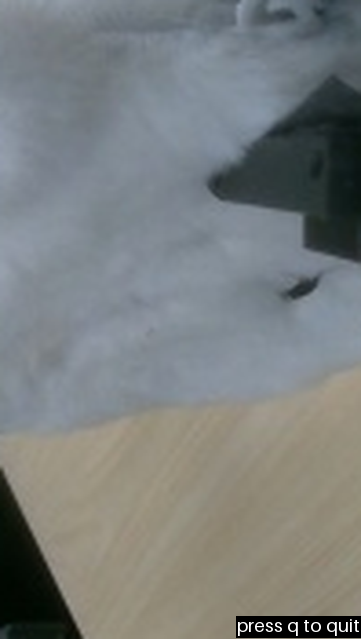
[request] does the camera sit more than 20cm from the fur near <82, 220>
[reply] No.
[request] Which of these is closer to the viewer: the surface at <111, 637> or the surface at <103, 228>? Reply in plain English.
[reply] Looks like the surface at <103, 228>.
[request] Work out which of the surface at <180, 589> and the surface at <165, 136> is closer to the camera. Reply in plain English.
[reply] It looks like the surface at <165, 136> is nearer.
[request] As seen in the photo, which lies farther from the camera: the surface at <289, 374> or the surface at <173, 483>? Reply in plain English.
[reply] It's the surface at <173, 483>.
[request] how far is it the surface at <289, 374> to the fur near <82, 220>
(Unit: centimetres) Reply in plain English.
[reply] Estimated: 8.6cm.
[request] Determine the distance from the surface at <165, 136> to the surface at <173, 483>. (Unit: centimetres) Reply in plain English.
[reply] I get 34.4cm.
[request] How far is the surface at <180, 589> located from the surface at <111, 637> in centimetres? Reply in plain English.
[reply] I'd say 8.8cm.
